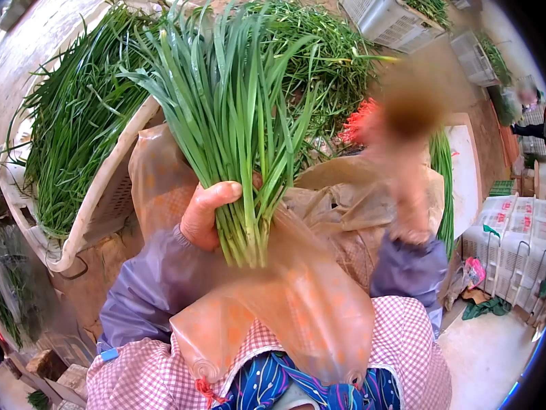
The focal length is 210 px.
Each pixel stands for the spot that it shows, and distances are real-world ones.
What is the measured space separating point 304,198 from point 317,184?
3.03 inches

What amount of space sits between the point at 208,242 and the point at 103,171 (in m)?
0.24

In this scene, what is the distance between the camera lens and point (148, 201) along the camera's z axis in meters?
0.26

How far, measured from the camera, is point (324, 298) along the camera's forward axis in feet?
0.67

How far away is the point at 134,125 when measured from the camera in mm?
280

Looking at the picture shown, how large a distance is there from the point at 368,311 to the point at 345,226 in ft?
0.69

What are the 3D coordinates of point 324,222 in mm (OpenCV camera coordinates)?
(115, 39, 459)

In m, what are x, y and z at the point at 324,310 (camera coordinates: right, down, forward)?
(0.055, 0.106, 0.191)

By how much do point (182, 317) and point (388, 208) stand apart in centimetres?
37.2

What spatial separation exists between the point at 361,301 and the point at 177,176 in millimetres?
284

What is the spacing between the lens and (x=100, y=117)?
0.31 m

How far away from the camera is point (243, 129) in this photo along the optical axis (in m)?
0.23

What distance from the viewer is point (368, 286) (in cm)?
35.1

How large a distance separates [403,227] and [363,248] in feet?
0.45

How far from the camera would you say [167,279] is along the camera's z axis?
0.21 meters

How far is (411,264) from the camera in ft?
0.76

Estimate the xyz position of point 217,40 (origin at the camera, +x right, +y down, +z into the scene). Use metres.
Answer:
(-0.071, -0.238, 0.225)

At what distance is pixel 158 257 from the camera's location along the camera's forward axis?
0.22 meters
